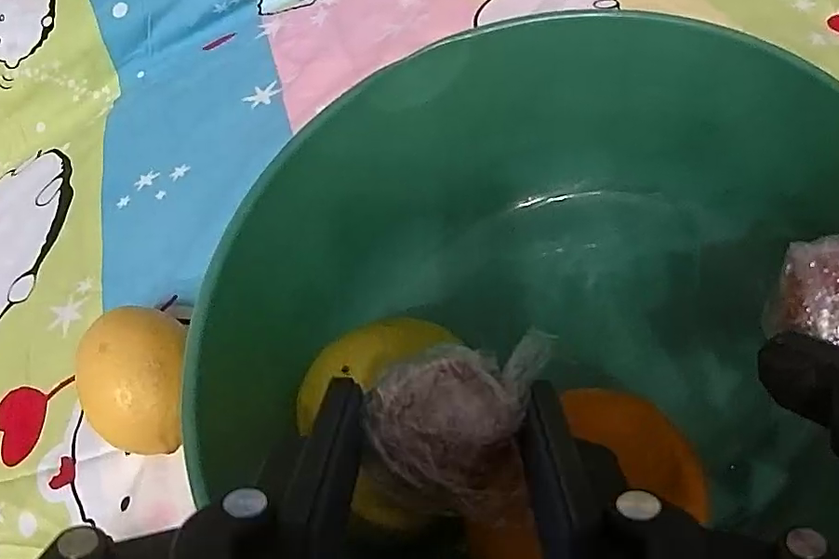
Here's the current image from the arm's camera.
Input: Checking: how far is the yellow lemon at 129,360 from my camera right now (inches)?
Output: 6.8 inches
